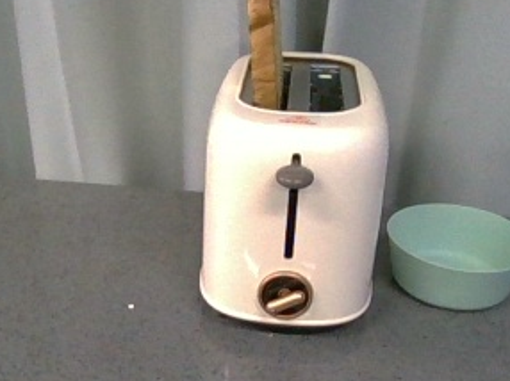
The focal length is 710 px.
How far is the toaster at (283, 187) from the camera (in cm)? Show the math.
True size ≈ 12.1 cm
Edges: (205, 182), (382, 195)
Size in the image = √((382 − 205)² + (195 − 182)²) = 177 px
Depth = focal length × true size / size in the image = 710 × 12.1 / 177 = 48.5 cm
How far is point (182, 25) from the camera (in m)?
0.685
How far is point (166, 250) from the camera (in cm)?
66.8
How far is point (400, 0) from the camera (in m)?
0.645
